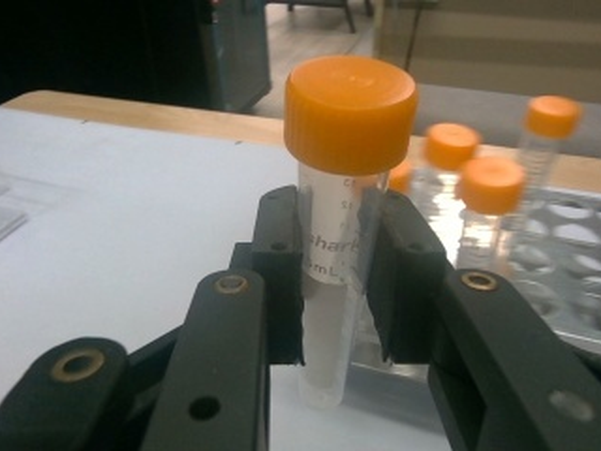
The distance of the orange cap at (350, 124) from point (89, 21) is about 149.4cm.
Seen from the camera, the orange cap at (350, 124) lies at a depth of 5.9cm.
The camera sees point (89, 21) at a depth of 125.1cm.
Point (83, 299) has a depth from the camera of 26.9cm.
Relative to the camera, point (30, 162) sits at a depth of 41.0cm.
